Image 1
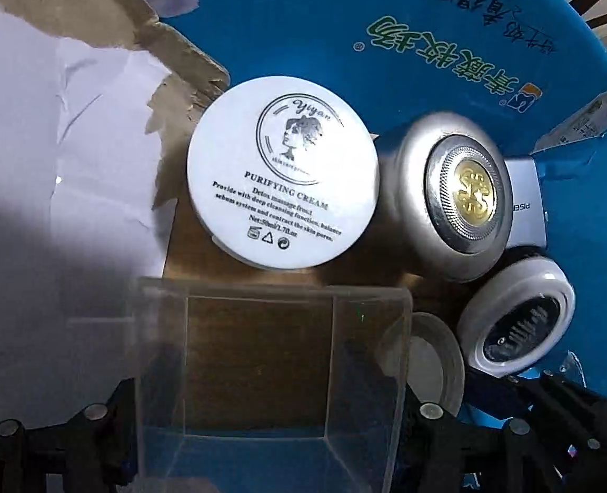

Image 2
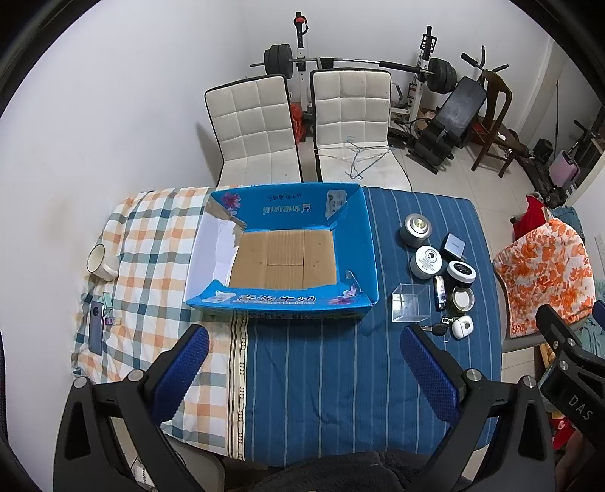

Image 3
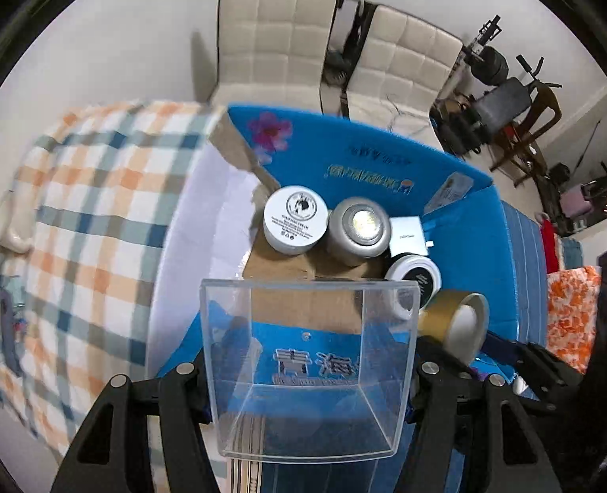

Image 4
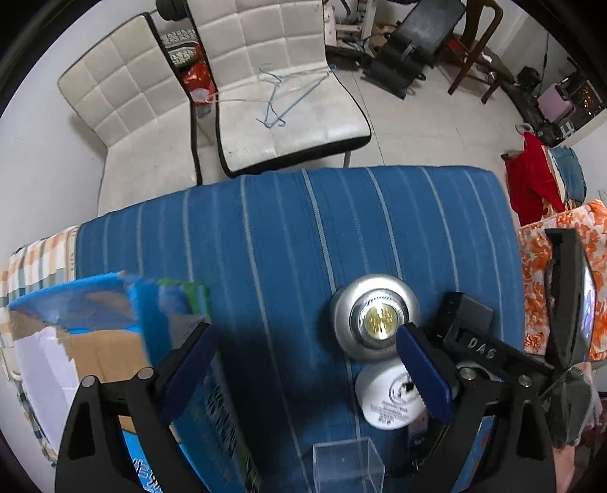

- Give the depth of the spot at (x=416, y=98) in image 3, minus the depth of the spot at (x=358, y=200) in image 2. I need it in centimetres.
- 36.1 cm
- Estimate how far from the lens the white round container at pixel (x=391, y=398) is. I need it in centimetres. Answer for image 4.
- Around 16.4 cm
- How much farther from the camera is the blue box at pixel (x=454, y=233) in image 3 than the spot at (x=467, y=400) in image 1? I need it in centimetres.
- 13.3 cm
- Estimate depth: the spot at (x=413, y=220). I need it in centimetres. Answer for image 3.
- Around 27.8 cm
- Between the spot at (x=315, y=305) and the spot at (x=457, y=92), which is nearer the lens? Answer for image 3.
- The spot at (x=315, y=305)
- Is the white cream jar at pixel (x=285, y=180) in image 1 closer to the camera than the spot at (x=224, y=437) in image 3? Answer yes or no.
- No
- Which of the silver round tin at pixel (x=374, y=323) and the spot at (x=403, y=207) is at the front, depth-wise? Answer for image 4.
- The silver round tin at pixel (x=374, y=323)
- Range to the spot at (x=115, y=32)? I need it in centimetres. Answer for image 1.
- Around 7.8 cm
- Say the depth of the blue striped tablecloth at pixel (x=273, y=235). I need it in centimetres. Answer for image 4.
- Around 21.7 cm
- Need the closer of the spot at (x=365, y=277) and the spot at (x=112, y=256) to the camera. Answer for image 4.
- The spot at (x=365, y=277)
